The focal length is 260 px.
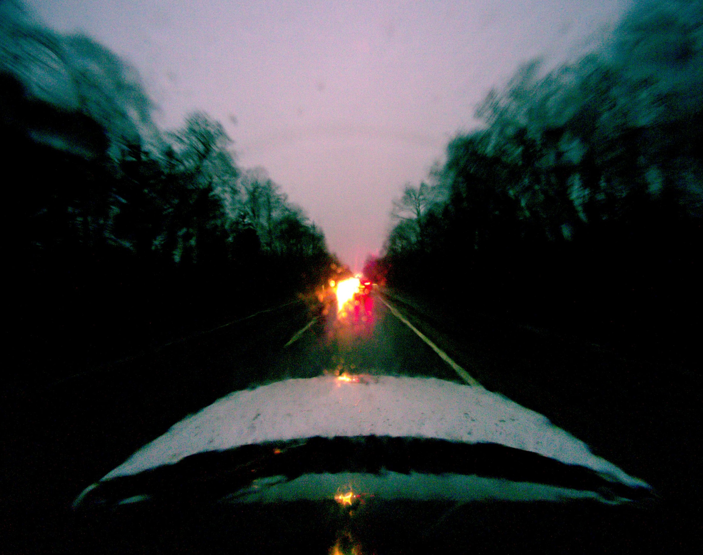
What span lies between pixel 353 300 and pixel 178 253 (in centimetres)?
1462

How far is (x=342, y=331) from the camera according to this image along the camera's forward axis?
7534 millimetres

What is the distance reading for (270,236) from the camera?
4197 centimetres

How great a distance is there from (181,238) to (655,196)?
2542 centimetres

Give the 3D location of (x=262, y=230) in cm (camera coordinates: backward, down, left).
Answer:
(-4142, -703, 1477)

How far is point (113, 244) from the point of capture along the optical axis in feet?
57.9

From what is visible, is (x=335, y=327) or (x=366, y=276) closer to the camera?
(x=335, y=327)

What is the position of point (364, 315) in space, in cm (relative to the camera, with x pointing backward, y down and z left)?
(-2419, 359, -76)

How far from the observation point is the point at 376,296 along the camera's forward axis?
2405 centimetres

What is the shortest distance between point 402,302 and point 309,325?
382 inches

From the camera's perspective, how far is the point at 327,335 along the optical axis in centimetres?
716

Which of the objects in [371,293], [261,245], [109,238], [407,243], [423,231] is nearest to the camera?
[109,238]

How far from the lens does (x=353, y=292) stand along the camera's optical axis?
79.3 ft

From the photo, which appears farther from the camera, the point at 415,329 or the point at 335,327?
the point at 335,327

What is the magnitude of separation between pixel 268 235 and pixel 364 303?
24.8 m

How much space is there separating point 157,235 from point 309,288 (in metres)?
38.8

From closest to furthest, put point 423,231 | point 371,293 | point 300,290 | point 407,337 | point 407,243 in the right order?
point 407,337 → point 371,293 → point 423,231 → point 300,290 → point 407,243

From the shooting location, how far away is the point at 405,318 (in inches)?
382

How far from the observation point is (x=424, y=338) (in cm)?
656

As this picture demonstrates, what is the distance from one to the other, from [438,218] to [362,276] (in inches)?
374

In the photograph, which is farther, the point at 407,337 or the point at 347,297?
the point at 347,297

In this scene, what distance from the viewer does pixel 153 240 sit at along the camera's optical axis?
17.1 m

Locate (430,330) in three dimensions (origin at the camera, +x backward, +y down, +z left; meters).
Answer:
(-7.86, 1.60, -2.20)
